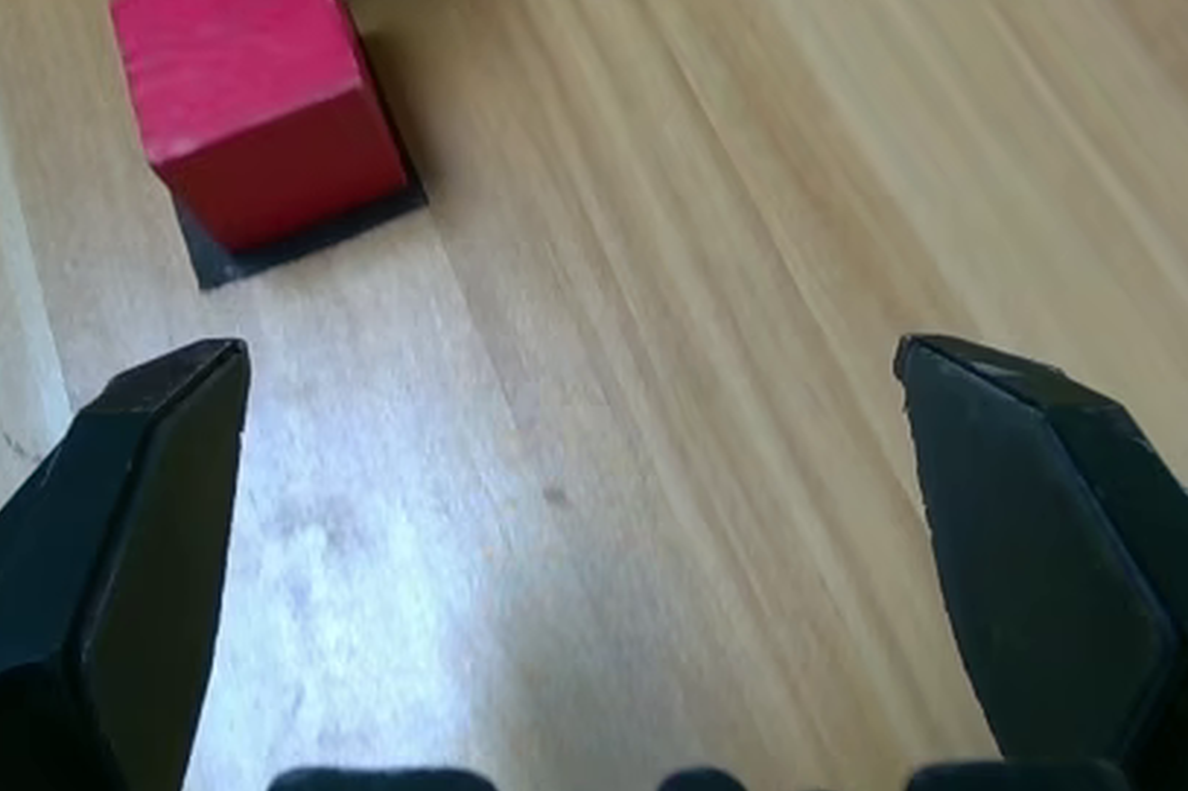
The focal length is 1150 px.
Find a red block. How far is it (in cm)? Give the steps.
Pixel: (267, 132)
Opposite edges: (143, 137), (359, 50)
Size in pixels = √((359 − 143)² + (137 − 50)²) = 233 px
Actual size ≈ 4.1 cm
Depth = focal length × actual size / size in pixels = 1150 × 4.1 / 233 = 20.2 cm
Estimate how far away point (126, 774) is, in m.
0.085
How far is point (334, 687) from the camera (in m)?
0.200
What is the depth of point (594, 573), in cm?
20.0
